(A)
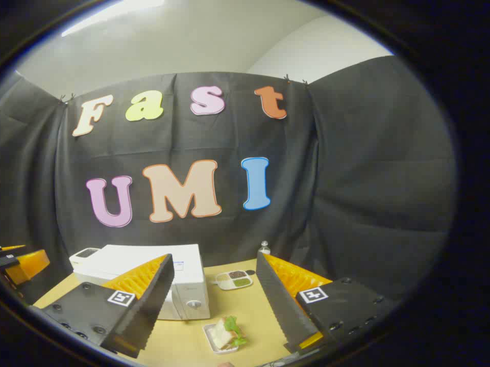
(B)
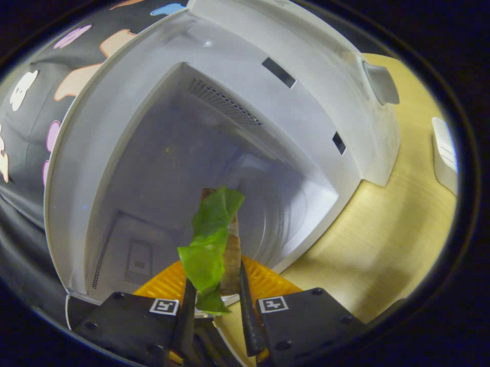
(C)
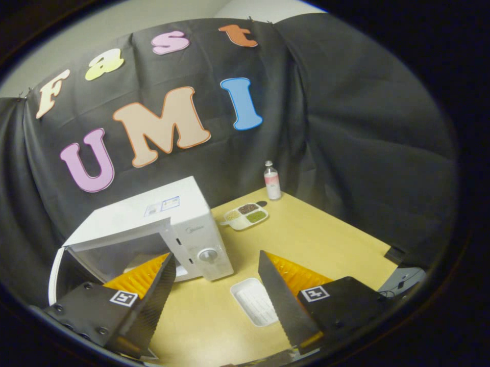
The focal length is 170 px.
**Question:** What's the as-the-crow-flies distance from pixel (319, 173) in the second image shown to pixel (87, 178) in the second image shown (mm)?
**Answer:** Around 170 mm, point to point.

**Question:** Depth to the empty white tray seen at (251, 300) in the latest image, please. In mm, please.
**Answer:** The camera is 287 mm from the empty white tray seen at (251, 300) in the latest image.

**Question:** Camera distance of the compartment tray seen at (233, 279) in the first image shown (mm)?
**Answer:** Around 669 mm.

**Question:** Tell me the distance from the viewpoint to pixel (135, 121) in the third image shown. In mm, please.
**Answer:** 526 mm from the camera.

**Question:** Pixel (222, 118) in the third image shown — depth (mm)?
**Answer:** Roughly 692 mm.

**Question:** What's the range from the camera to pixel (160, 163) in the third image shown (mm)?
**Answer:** Depth: 635 mm.

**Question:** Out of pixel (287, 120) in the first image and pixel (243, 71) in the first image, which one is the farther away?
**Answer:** Pixel (243, 71) in the first image sits farther back.

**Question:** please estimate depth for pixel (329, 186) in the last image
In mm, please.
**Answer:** Close to 927 mm.

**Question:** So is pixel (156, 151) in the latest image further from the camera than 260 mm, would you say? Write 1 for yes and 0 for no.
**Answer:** 1

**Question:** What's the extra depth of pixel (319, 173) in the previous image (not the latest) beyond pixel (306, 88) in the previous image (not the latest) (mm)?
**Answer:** 52 mm more distance.

